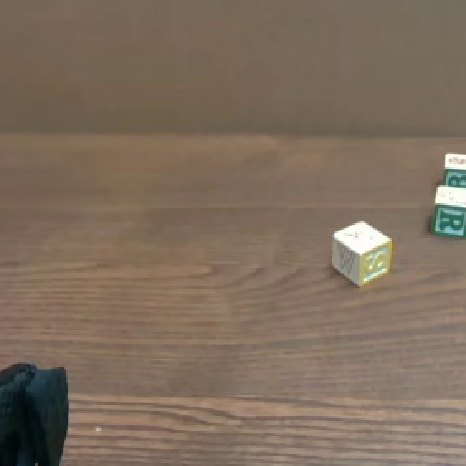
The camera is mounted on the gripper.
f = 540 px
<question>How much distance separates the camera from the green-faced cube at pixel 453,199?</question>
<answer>Roughly 17 in from the viewpoint.</answer>
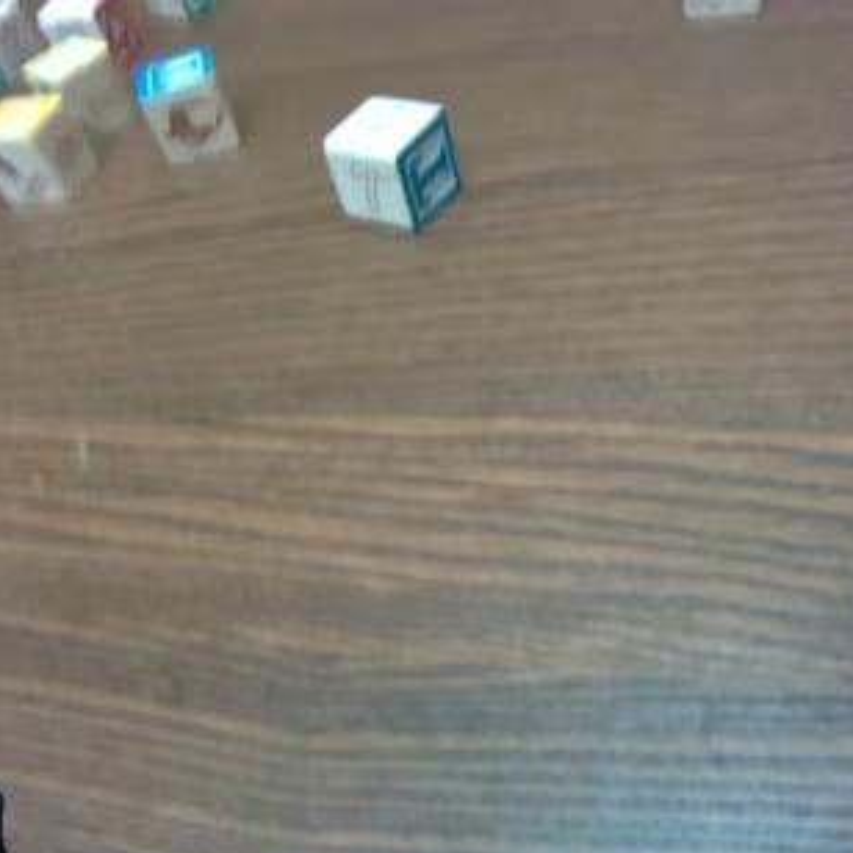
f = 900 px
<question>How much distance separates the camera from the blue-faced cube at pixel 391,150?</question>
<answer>Roughly 11 in from the viewpoint.</answer>
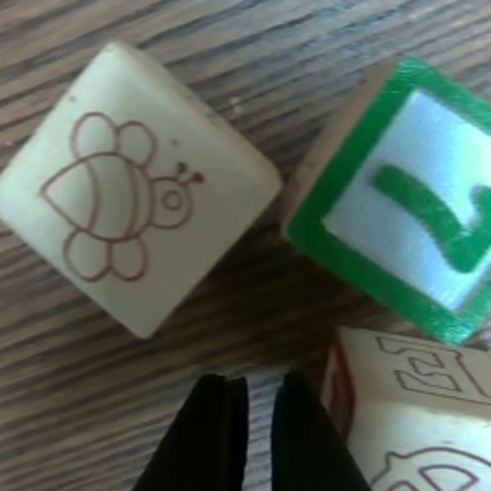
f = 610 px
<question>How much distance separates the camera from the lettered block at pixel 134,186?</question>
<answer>Roughly 3 in from the viewpoint.</answer>
